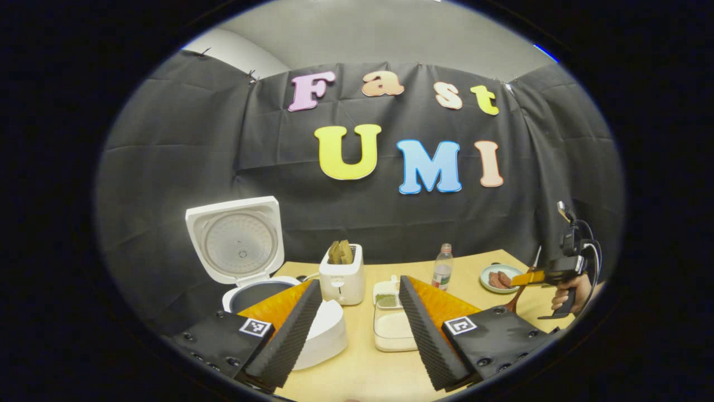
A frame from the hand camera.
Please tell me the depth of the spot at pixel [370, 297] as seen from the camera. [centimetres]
60.5cm
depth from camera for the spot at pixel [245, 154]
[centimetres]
92.0cm
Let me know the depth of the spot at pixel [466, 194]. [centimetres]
90.3cm
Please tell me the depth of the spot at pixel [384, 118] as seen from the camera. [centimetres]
87.5cm
